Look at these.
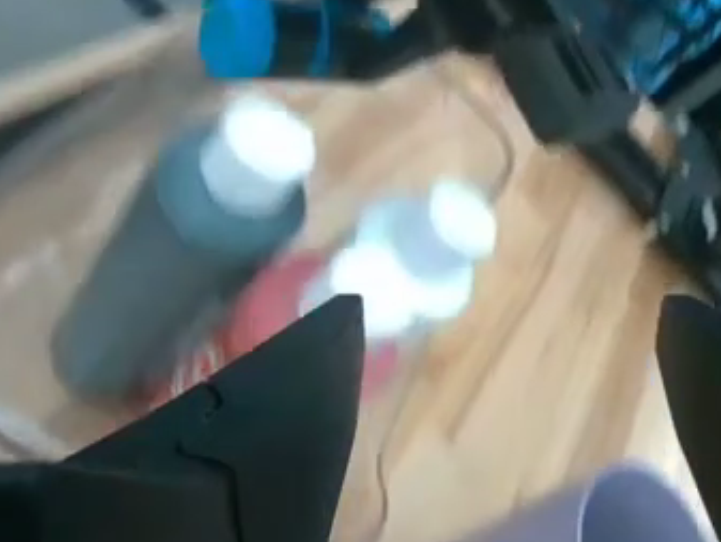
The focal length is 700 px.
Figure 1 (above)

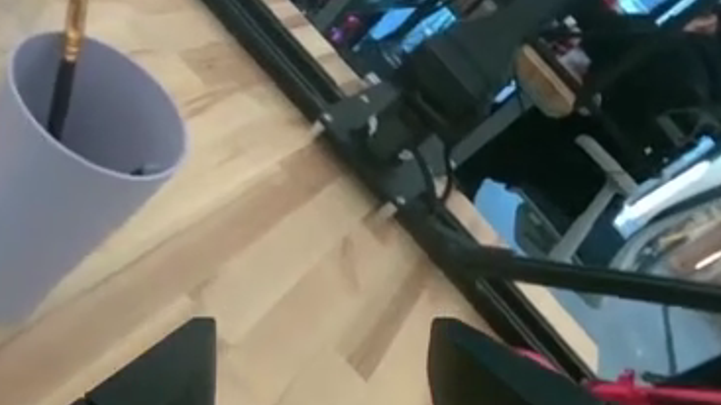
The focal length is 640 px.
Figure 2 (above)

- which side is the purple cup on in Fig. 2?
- Left
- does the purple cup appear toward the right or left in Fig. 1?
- Right
